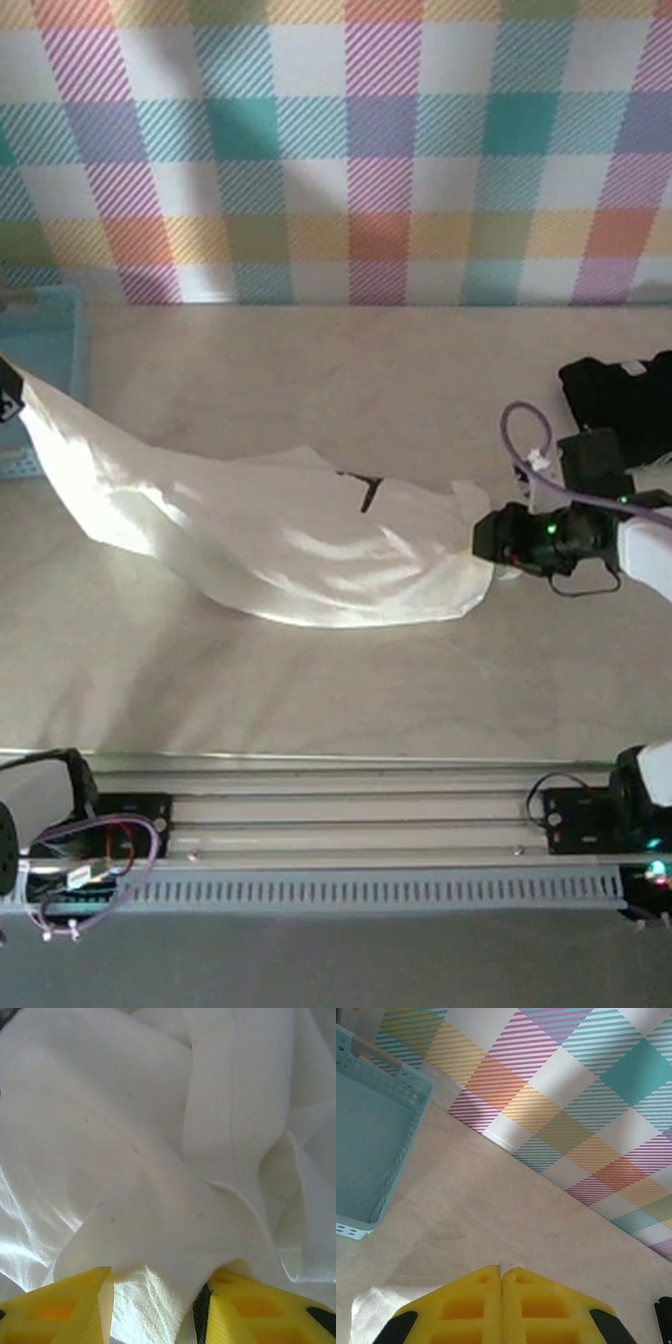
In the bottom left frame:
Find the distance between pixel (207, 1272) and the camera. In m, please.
Approximately 0.081 m.
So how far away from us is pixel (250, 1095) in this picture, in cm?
It's 11.4 cm away.
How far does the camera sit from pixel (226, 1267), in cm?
I'd say 8.4 cm.
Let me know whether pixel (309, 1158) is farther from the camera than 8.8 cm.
yes
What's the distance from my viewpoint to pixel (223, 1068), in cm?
11.7 cm from the camera.
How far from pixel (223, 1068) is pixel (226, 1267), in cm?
Roughly 8.0 cm in a straight line.
